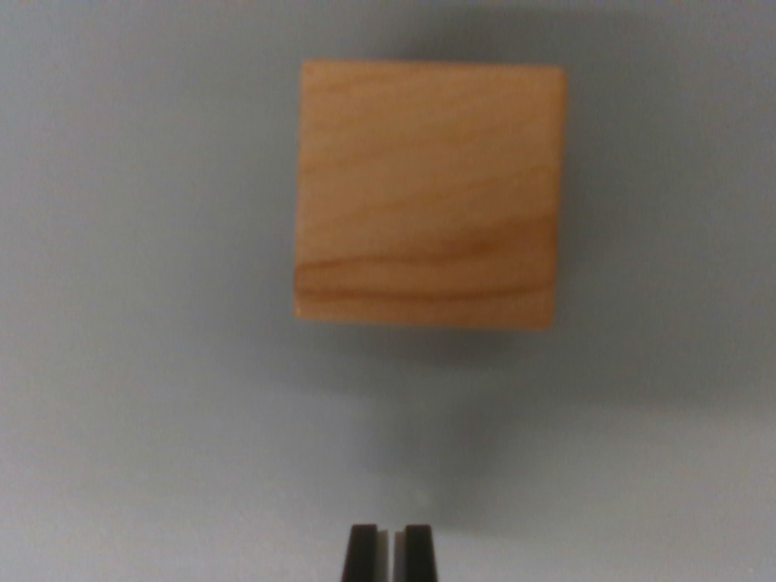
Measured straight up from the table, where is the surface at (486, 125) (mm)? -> 44 mm
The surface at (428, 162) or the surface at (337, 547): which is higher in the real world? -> the surface at (428, 162)
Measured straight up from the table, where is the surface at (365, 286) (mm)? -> 44 mm
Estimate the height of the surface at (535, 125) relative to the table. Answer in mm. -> 44 mm
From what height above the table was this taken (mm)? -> 167 mm
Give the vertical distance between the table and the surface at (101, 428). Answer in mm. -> 0 mm
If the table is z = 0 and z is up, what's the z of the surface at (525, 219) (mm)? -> 44 mm
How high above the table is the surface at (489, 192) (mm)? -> 44 mm
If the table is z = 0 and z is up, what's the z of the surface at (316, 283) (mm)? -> 43 mm
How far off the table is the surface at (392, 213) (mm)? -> 44 mm
